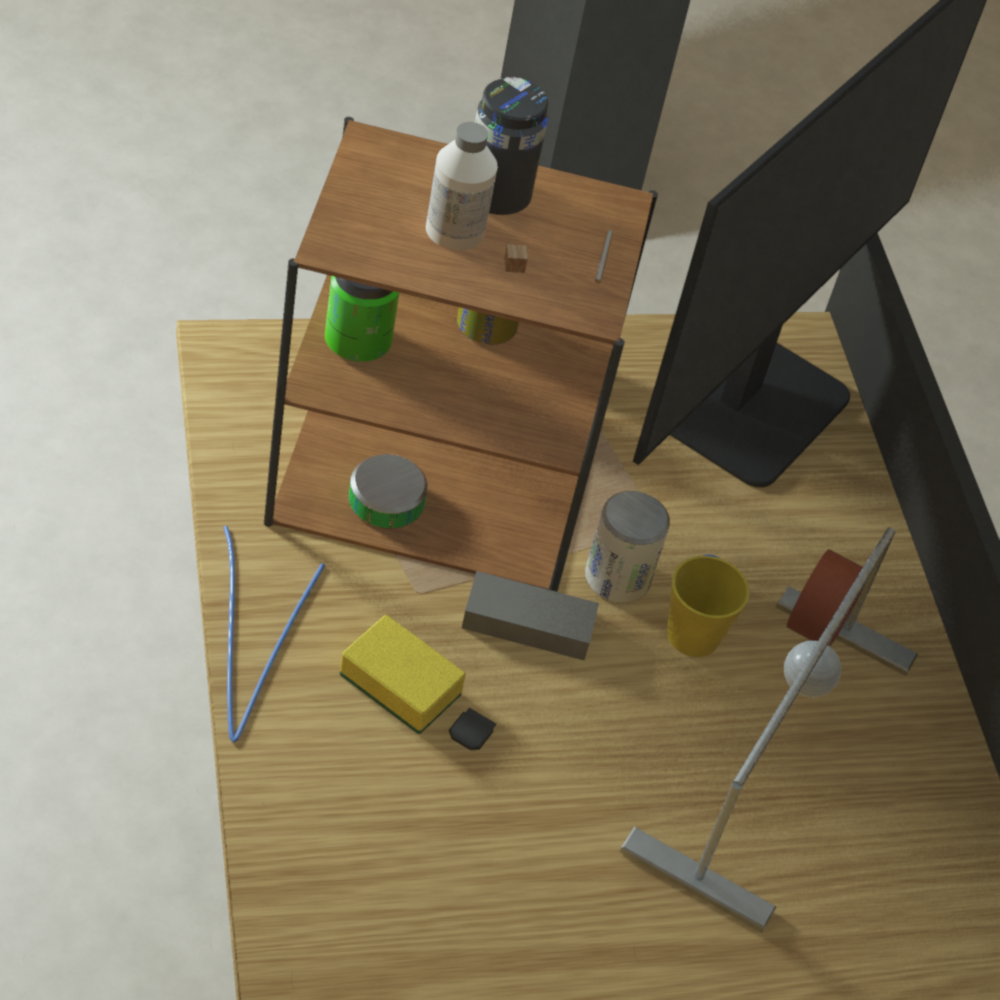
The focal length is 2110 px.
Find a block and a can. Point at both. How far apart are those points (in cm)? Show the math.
Block: at (515, 258), depth ≈ 203.4 cm
Can: at (388, 491), depth ≈ 230.8 cm
Gap across the image ≈ 26.2 cm
Depth gap = 230.8 − 203.4 = 27.4 cm
Straight-line distance = √(gap across the image² + depth gap²) = √(26.2² + 27.4²) = 37.9 cm
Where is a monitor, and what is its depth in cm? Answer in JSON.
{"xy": [795, 253], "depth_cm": 229.3}
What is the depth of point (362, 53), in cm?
401.4
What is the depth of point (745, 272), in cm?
217.4
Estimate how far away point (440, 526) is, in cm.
233.3
